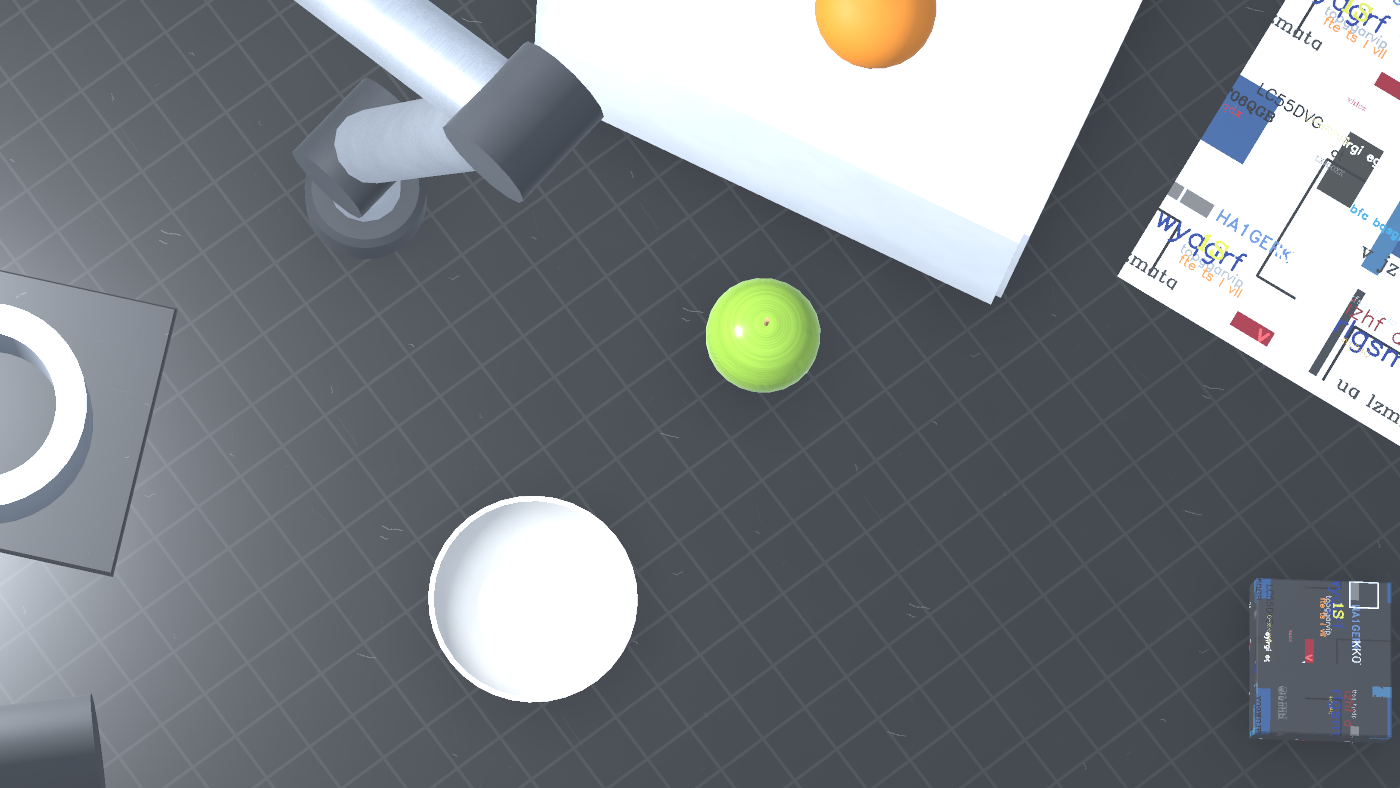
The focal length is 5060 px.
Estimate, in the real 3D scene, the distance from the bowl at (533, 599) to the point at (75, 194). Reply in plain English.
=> About 0.35 metres apart.
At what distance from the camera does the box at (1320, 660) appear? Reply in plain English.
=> About 2.86 metres.
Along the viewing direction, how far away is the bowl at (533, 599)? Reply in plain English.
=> I'd estimate 2.87 metres.
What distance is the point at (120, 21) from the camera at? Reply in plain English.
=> The camera is 2.93 metres from the point at (120, 21).
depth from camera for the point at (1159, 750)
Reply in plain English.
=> It's 2.87 metres away.
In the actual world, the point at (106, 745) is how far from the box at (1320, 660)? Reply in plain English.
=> Around 0.69 metres.
